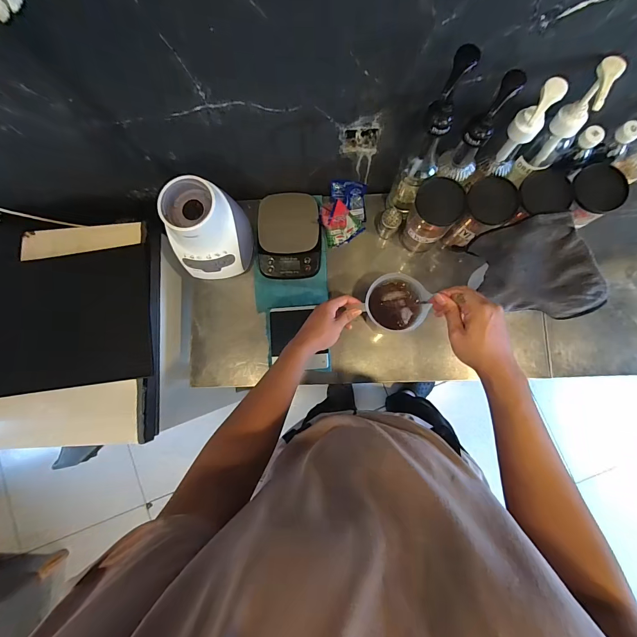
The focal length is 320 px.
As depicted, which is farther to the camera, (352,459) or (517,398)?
(517,398)

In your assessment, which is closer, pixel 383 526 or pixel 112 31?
pixel 383 526

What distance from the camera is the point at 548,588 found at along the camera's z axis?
0.711 feet

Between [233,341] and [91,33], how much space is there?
1.814 feet

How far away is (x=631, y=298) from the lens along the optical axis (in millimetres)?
744

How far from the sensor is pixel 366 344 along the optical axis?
29.56 inches

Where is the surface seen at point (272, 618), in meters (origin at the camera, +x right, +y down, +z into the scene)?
(-0.026, 0.167, 0.181)

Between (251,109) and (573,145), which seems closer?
(251,109)

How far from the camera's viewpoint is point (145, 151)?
2.022ft

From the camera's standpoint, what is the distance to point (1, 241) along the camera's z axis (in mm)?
817

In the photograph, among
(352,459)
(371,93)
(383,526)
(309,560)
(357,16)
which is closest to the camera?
(309,560)

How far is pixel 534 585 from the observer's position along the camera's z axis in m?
0.217

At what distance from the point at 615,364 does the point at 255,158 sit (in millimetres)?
897

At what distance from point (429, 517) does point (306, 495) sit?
102 mm

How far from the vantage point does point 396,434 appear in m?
0.388

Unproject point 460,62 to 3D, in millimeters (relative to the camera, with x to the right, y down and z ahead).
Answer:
(173, -312, 396)

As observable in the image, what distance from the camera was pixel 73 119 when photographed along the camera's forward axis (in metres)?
0.538

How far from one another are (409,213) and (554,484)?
0.523 m

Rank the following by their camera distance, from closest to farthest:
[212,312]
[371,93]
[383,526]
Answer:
[383,526] → [371,93] → [212,312]

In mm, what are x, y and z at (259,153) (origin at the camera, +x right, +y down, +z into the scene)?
(-117, -327, 643)

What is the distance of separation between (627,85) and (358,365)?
0.646 m

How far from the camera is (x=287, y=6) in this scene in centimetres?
37.1

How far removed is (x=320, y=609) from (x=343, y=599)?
1.5 cm
